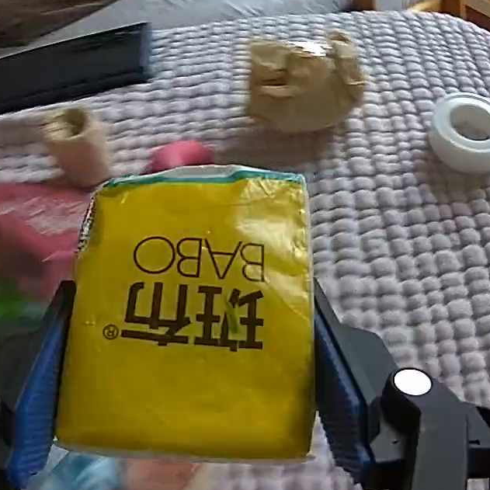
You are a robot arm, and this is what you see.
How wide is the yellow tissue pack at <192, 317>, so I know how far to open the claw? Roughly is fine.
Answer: roughly 5 centimeters
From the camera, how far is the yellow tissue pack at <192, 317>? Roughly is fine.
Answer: Estimated at 10 centimeters.
